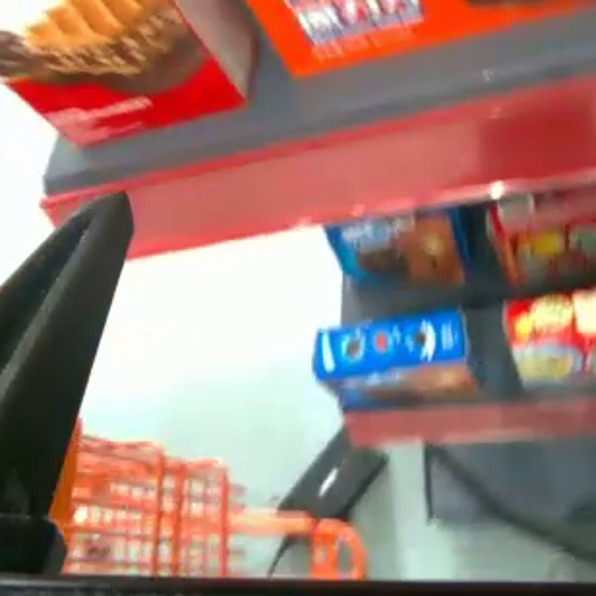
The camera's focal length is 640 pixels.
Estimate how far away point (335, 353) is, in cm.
58.7
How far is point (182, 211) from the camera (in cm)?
30.6
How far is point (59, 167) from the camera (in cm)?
32.3
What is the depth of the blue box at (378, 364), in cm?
58.6
